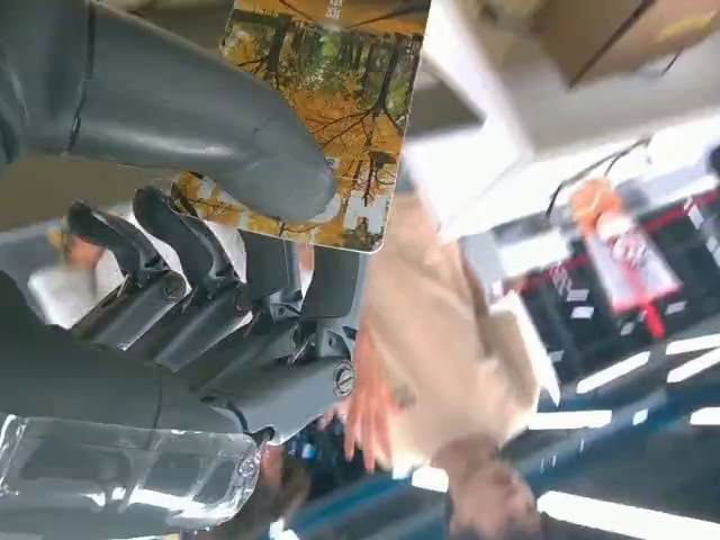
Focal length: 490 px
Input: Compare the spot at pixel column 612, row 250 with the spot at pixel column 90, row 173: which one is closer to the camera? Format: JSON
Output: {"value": "spot at pixel column 90, row 173"}
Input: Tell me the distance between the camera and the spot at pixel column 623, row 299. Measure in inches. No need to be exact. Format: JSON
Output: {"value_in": 27}
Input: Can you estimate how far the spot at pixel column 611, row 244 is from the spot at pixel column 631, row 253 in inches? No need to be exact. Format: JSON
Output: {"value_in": 1}
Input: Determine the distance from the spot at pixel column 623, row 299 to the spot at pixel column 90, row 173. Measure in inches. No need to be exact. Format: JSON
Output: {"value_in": 26}
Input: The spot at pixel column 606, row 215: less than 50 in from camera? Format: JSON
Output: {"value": true}
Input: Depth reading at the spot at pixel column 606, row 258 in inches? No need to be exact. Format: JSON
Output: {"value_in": 27}
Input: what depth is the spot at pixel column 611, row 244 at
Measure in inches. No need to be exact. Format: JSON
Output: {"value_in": 27}
